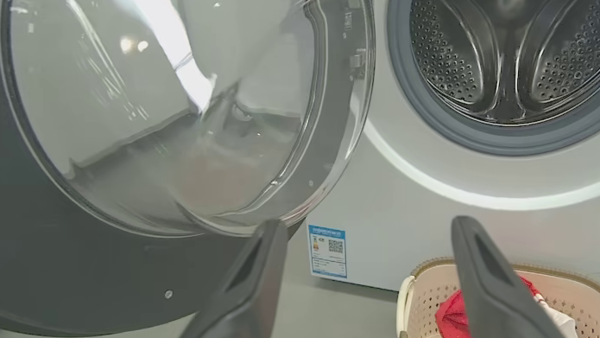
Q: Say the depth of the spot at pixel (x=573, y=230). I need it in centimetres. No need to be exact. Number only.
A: 55
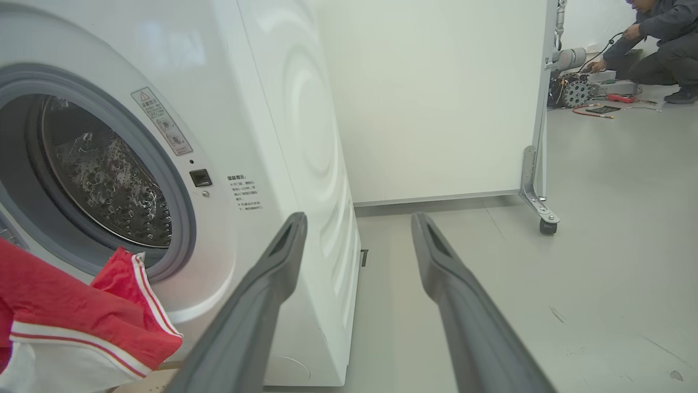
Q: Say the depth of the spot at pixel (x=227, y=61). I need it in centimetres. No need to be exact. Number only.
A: 25
